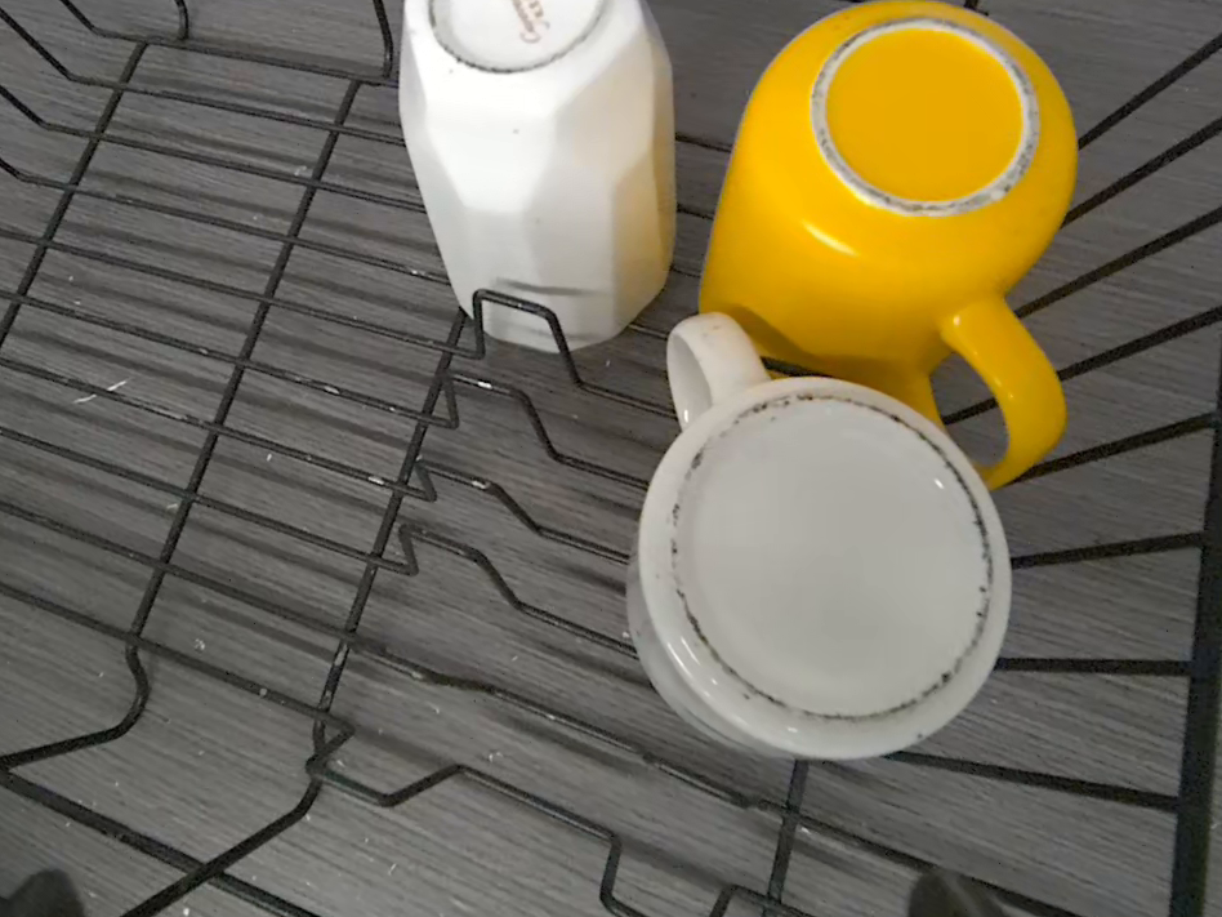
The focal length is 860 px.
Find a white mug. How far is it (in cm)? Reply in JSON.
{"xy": [816, 590], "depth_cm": 19.3}
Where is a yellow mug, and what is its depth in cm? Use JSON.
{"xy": [902, 170], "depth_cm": 20.3}
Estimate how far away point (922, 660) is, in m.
0.186
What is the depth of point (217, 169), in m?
0.388
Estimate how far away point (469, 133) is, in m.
0.220
